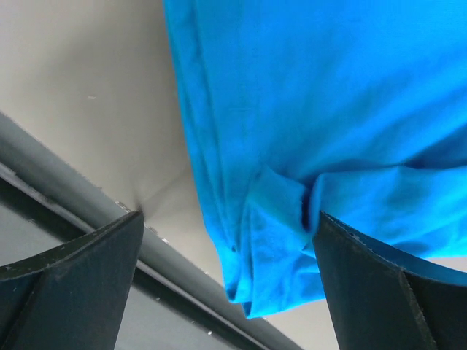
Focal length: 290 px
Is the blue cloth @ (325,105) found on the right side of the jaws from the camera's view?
Yes.
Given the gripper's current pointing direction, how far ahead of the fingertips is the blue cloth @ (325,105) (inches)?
0.9 in.
